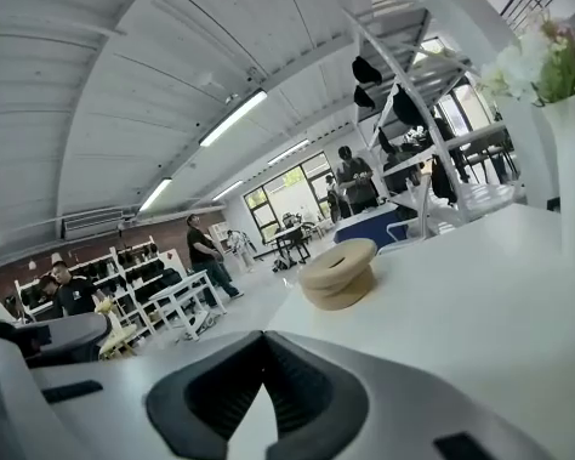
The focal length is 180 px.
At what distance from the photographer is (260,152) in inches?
173.79

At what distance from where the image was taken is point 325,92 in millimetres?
3183

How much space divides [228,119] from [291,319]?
258.7 cm

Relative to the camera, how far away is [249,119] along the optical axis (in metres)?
3.058

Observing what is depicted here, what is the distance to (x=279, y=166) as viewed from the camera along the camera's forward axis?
15.886 feet

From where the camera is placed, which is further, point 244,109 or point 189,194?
point 189,194

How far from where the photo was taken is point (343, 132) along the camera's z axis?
4747mm

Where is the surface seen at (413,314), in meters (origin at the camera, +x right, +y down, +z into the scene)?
(0.226, 0.145, 0.277)

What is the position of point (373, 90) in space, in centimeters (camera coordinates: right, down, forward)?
(85.1, -134.5, 148.9)

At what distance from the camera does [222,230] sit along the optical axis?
4.779 metres

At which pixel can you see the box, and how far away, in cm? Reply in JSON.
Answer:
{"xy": [340, 274], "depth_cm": 36.3}

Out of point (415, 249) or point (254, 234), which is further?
point (254, 234)

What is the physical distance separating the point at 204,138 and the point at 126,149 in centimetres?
119.4

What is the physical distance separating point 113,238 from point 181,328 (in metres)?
2.776

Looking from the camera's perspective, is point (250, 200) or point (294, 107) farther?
point (250, 200)

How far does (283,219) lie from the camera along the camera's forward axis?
16.432 ft

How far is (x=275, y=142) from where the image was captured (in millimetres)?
4292

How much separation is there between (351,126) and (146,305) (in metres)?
6.745
